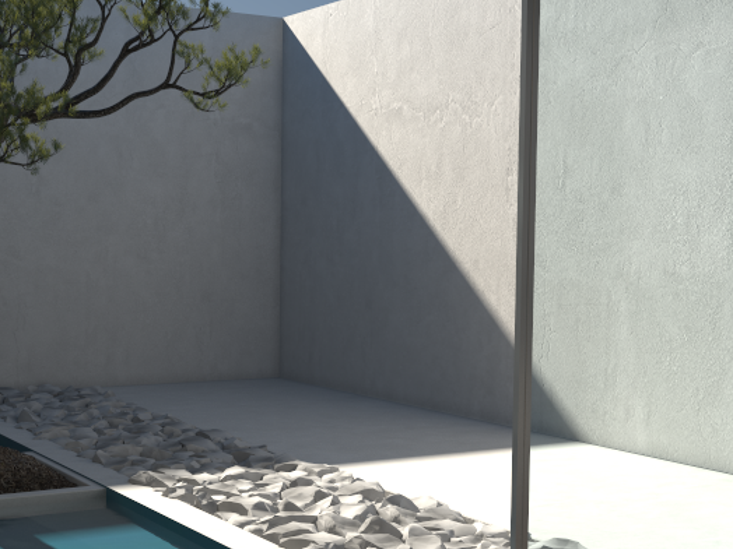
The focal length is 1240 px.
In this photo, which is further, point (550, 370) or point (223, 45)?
point (223, 45)

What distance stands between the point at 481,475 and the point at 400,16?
3581mm

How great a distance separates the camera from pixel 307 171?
30.1ft

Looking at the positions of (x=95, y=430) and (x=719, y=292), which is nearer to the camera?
(x=719, y=292)

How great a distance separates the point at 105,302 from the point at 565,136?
600 cm

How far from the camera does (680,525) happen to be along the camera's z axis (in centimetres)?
355

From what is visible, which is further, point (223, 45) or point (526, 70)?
point (223, 45)

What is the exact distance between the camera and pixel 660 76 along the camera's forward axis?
344 cm

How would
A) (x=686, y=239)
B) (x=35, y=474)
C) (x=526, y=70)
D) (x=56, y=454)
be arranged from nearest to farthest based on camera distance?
(x=526, y=70), (x=686, y=239), (x=35, y=474), (x=56, y=454)

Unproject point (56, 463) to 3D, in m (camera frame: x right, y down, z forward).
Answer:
(-1.48, 0.90, 5.83)

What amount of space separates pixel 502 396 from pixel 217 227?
2910 mm

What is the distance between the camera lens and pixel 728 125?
3.59 meters

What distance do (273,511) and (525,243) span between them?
6.81 ft

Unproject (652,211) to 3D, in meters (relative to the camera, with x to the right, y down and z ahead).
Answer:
(0.78, -0.17, 3.44)

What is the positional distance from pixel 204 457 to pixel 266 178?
390cm

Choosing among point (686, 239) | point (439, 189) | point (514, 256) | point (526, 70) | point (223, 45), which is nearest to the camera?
point (526, 70)

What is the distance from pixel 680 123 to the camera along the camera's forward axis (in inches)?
137

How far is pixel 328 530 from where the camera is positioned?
4.54 m

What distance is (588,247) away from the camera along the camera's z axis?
10.9 ft

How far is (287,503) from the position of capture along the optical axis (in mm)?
4844

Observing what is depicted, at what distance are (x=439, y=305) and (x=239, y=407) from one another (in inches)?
56.0

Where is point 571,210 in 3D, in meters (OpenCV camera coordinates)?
(0.53, -0.17, 3.28)

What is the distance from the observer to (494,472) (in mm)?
5794
